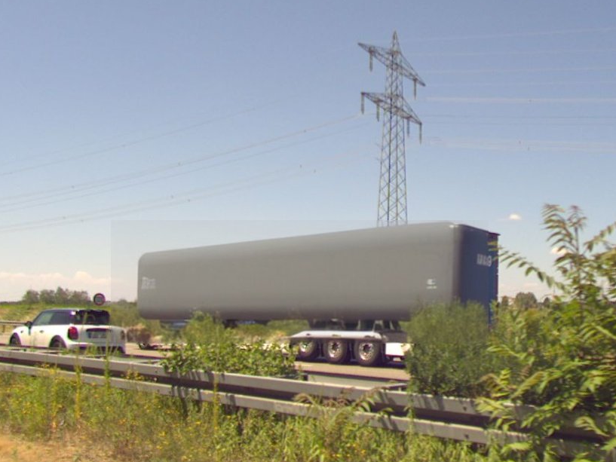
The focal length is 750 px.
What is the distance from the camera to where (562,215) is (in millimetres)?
4952

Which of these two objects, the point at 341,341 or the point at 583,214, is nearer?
the point at 583,214

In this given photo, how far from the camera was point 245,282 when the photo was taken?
26253 millimetres

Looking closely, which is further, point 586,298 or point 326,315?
point 326,315

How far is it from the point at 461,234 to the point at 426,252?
131cm

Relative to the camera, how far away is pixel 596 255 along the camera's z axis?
4.77 metres

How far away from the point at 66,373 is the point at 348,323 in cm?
1425

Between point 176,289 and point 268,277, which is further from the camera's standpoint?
point 176,289

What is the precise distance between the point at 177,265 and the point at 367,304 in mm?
10103

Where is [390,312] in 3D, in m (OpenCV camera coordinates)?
(2.41, 2.27, 21.28)

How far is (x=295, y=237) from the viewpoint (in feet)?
80.5

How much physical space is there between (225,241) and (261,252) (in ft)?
6.65

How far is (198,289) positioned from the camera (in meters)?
28.9

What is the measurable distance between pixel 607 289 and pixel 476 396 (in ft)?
30.0

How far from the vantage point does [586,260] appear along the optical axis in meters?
4.82

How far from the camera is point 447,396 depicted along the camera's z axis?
13.0 metres

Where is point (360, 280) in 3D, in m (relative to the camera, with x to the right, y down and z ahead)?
(1.61, 1.44, 22.29)

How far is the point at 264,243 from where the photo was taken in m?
25.5

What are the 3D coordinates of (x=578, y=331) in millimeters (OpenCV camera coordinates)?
(1871, 674, 5008)

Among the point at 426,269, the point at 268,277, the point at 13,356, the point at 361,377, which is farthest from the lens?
the point at 268,277

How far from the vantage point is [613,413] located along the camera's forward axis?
1084cm

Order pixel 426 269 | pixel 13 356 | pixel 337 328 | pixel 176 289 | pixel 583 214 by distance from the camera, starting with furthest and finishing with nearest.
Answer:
pixel 176 289 → pixel 337 328 → pixel 426 269 → pixel 13 356 → pixel 583 214

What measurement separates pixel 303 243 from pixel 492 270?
746 cm
